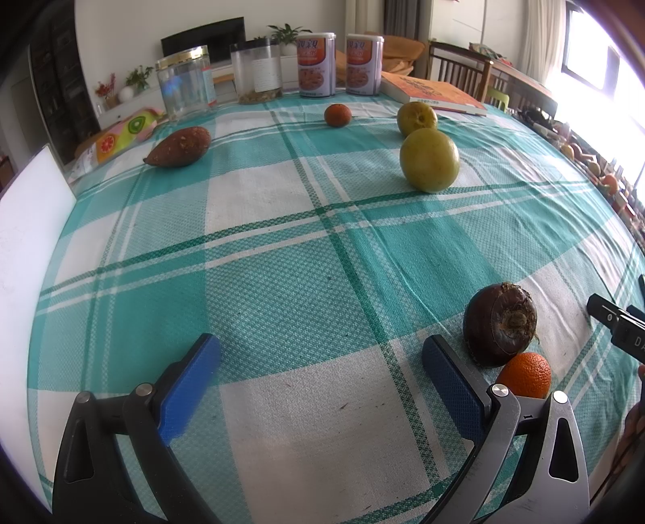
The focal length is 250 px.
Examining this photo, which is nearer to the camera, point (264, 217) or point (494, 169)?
point (264, 217)

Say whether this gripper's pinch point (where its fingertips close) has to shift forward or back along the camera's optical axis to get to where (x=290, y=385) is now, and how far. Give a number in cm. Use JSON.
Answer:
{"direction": "back", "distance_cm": 3.0}

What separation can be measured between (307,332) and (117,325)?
0.12 meters

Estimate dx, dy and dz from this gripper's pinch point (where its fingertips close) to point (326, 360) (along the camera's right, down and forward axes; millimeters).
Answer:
(4, 8, -23)

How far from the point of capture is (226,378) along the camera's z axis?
102mm

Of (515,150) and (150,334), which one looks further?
(515,150)

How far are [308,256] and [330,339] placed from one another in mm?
52

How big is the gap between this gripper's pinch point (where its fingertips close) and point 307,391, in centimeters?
3.7

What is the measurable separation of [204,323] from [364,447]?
98 mm

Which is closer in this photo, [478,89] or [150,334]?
[150,334]

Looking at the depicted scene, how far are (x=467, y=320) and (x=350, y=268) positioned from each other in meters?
0.07

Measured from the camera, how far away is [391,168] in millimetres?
203

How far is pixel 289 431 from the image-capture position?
0.289ft

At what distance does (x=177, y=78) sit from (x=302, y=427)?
0.45 meters

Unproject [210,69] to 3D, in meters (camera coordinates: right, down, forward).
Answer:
(-0.172, -0.314, 0.275)

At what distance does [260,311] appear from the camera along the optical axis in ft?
0.40

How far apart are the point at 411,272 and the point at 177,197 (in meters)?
0.19

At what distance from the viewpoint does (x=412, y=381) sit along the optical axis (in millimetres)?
100

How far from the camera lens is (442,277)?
134mm

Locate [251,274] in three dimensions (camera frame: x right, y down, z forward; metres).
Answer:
(-0.038, 0.004, 0.136)

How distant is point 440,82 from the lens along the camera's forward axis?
1.321ft

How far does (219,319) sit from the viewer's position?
0.12 m

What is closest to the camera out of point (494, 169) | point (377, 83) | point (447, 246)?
point (447, 246)

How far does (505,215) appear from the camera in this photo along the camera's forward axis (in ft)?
0.56

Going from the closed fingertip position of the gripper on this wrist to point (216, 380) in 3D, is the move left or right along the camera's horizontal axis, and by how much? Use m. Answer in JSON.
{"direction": "left", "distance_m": 0.048}

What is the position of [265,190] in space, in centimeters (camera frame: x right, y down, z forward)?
(-4.1, -5.9, 18.3)

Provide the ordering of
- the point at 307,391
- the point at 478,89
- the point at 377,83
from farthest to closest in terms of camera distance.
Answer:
the point at 478,89 → the point at 377,83 → the point at 307,391
